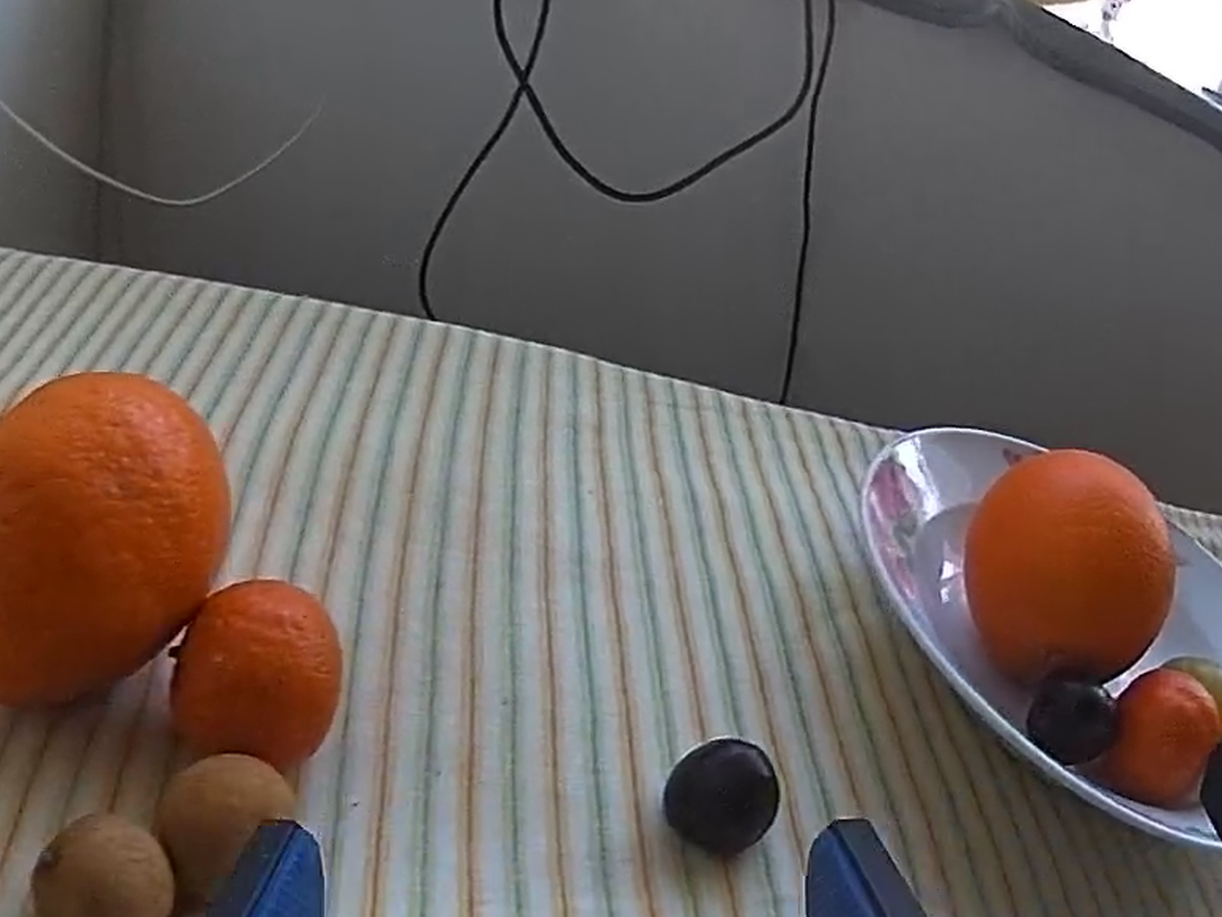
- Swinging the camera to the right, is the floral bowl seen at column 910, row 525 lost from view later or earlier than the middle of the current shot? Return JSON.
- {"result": "later"}
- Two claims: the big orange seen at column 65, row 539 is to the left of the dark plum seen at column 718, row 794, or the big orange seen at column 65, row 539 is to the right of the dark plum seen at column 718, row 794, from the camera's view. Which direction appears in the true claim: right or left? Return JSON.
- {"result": "left"}
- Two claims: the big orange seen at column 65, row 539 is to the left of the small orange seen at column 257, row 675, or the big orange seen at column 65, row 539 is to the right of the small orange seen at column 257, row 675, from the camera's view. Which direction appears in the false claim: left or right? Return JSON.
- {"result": "right"}
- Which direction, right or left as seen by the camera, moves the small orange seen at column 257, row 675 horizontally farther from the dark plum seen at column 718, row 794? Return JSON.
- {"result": "left"}
